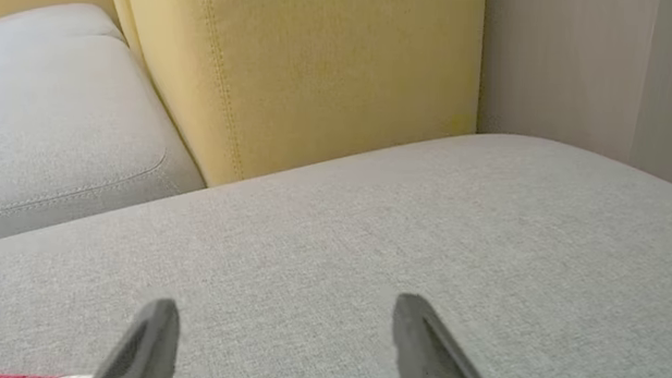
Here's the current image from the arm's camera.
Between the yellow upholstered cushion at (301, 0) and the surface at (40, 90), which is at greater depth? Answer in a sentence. Depth comparison of the yellow upholstered cushion at (301, 0) and the surface at (40, 90): the farther is the surface at (40, 90).
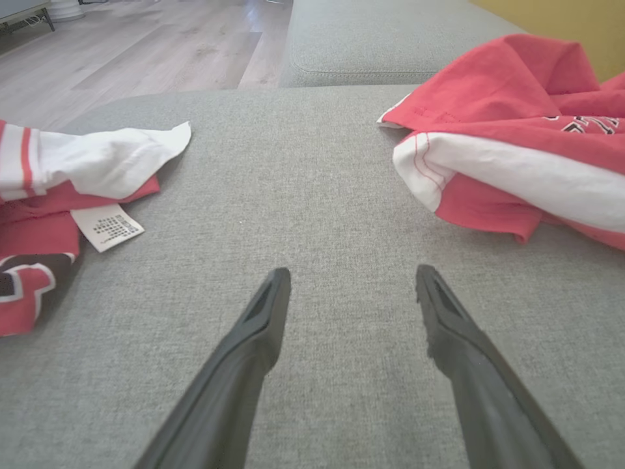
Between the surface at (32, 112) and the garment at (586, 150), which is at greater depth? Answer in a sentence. Depth comparison of the surface at (32, 112) and the garment at (586, 150): the farther is the surface at (32, 112).
